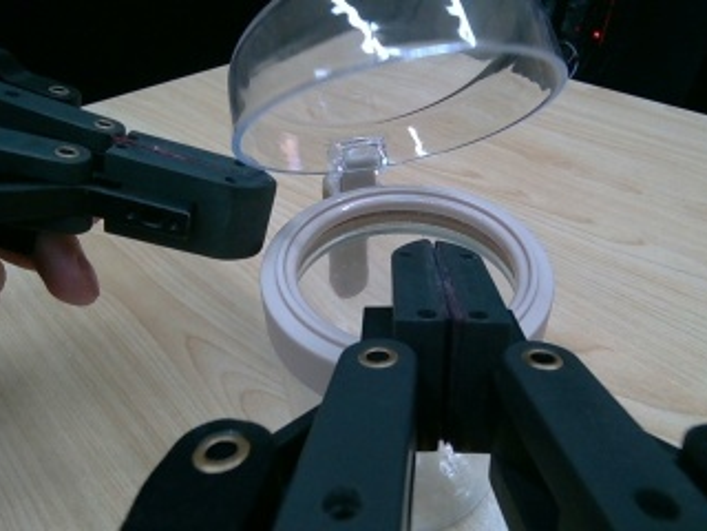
The photo places the surface at (29, 213) at a depth of 11.2 cm.
Straight-line distance, the surface at (65, 182) to the surface at (451, 255): 8.8 cm.
Seen from the camera, the surface at (619, 202) lies further off than the surface at (65, 182) by about 19.5 cm.
Between the surface at (526, 372) and the surface at (171, 410), the distance is 17.7 cm.
Seen from the camera, the surface at (451, 255) lies at a depth of 9.9 cm.
The surface at (339, 242) and the surface at (29, 213) sit about 8.0 cm from each other.
The surface at (526, 372) has a depth from the camera of 6.6 cm.
The camera sees the surface at (339, 242) at a depth of 15.5 cm.
